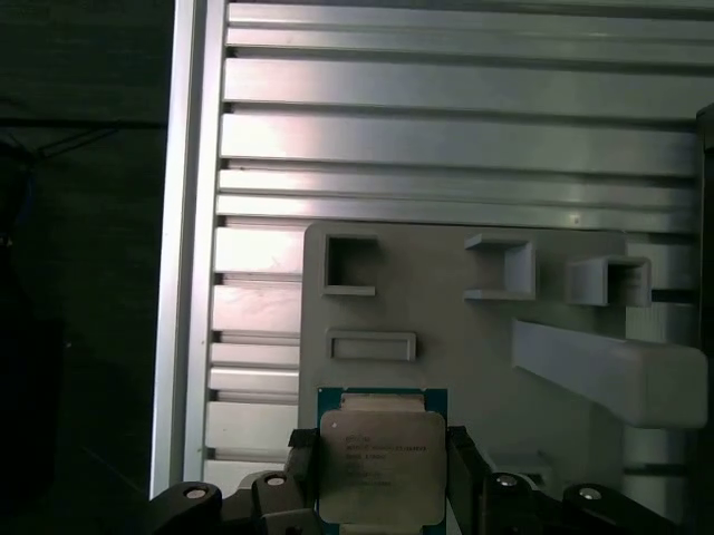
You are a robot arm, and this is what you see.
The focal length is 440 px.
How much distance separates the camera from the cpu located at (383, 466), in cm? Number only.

14.8

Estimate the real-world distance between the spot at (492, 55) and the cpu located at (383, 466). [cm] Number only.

28.5

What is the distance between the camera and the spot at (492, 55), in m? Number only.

0.309

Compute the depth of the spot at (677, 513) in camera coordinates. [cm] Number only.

29.8

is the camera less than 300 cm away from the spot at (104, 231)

Yes.

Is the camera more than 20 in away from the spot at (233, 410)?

No.

